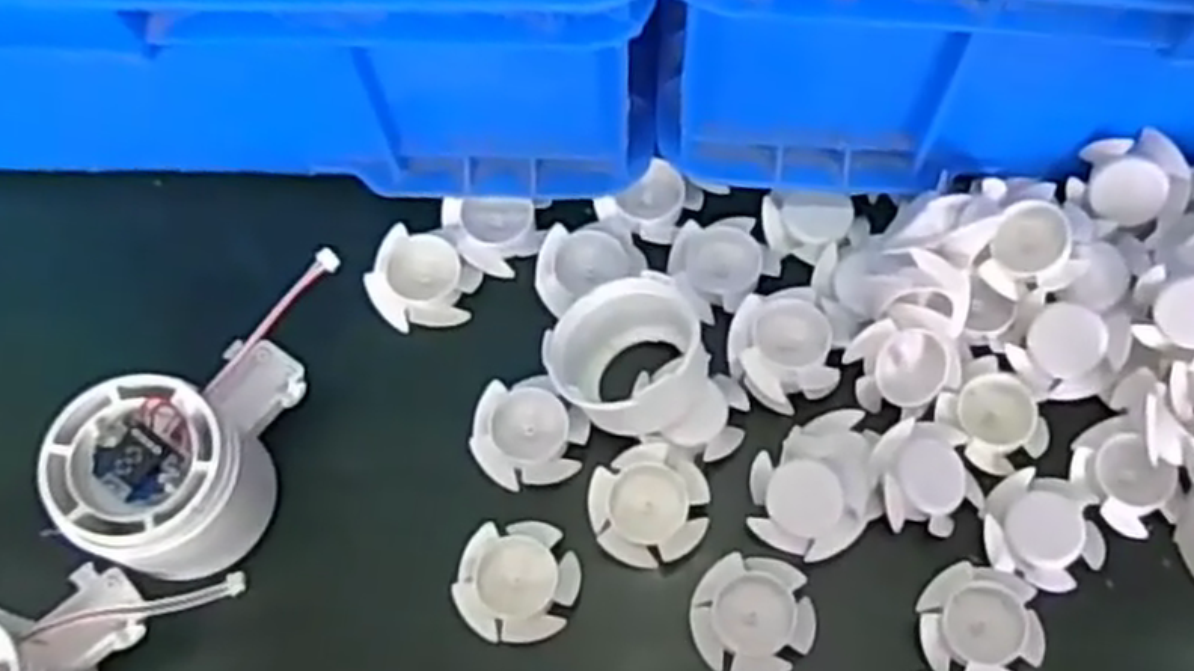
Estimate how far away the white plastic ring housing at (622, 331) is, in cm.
37.9
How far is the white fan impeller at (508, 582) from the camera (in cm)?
36.5
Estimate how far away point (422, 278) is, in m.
0.40
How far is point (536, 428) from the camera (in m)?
0.38
